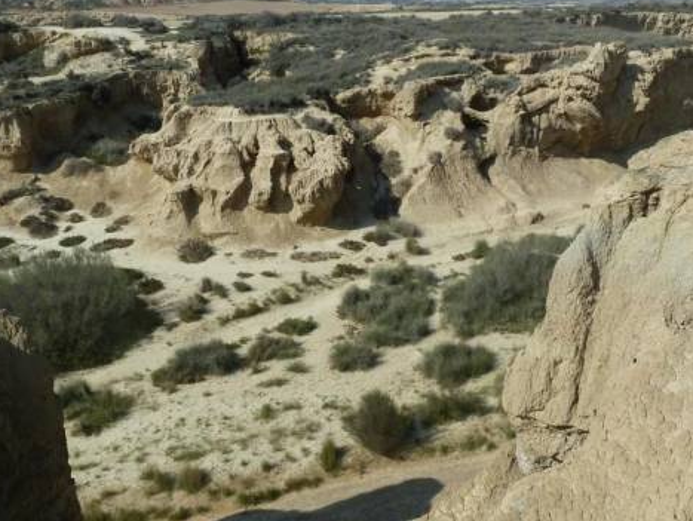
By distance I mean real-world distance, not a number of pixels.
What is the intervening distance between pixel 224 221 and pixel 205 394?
29.7ft

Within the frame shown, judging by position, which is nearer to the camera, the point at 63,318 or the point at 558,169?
the point at 63,318

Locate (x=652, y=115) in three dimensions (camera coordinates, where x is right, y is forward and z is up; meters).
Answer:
(10.11, 24.22, 4.80)

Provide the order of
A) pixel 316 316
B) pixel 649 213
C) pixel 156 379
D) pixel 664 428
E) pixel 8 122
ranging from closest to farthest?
pixel 664 428, pixel 649 213, pixel 156 379, pixel 316 316, pixel 8 122

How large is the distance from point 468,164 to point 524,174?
6.26 ft

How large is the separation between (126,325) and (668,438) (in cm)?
1261

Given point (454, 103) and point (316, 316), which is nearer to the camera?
point (316, 316)

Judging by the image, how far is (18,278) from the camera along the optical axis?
53.6 ft

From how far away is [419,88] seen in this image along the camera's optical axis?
75.0ft

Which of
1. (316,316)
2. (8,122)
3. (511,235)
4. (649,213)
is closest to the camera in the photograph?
(649,213)

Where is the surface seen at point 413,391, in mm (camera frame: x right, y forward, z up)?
(1105, 12023, -2162)

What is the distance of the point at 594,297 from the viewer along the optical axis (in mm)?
5800

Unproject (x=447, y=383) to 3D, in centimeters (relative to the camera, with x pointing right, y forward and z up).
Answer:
(168, 1208, -205)

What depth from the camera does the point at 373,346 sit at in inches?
542

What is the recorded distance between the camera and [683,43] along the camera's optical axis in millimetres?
25179

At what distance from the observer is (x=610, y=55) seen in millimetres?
22586

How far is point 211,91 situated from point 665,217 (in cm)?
2372

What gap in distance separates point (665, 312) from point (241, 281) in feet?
44.9

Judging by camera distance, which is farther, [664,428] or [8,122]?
[8,122]

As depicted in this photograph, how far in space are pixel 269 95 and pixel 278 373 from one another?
42.9 ft

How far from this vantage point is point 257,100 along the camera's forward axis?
76.4 ft

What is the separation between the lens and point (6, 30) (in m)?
35.0

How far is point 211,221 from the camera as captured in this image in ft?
68.3
